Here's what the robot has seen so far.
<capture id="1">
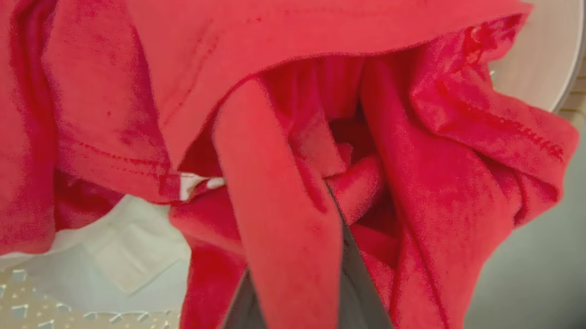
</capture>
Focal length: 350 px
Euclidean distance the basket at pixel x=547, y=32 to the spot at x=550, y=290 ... 29 centimeters
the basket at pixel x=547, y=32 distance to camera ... 13 centimeters
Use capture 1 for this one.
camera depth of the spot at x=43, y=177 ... 15 centimeters
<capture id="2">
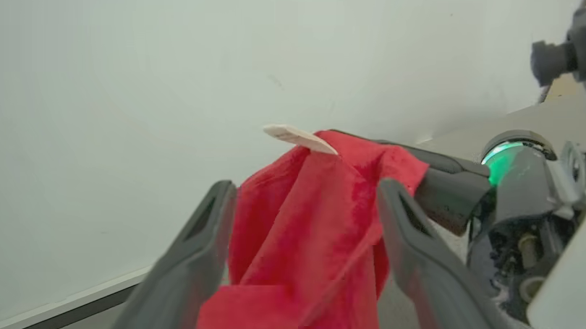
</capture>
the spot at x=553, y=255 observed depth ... 13 centimeters
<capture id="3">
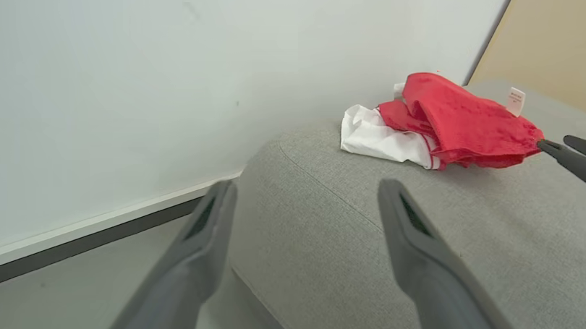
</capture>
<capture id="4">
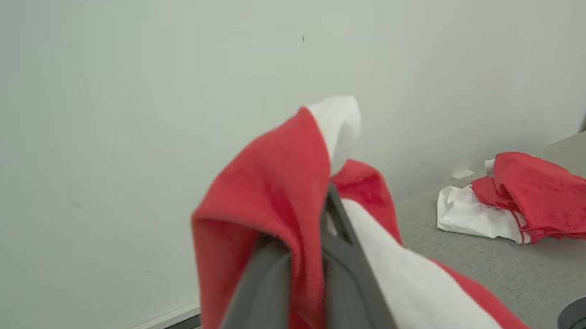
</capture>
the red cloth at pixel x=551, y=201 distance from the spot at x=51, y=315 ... 83 centimeters
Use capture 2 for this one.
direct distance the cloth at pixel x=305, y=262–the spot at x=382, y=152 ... 6 centimeters
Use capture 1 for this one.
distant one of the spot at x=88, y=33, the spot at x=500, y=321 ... The spot at x=500, y=321
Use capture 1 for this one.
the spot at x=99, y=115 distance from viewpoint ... 15 centimeters
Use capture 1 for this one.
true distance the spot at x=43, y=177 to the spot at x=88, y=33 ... 6 centimeters
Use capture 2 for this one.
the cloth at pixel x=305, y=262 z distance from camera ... 16 centimeters
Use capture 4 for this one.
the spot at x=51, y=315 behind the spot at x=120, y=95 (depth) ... 8 centimeters
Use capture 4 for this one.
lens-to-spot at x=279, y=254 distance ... 8 centimeters
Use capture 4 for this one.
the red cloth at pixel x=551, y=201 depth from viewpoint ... 50 centimeters
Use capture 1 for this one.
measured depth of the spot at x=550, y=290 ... 32 centimeters
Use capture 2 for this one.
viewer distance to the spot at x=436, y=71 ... 102 centimeters
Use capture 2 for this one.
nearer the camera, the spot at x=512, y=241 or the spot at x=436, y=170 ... The spot at x=512, y=241
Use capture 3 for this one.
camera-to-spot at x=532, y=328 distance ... 32 centimeters
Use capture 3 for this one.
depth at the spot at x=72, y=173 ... 56 centimeters
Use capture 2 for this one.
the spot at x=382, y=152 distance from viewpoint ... 17 centimeters
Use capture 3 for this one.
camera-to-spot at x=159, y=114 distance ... 61 centimeters
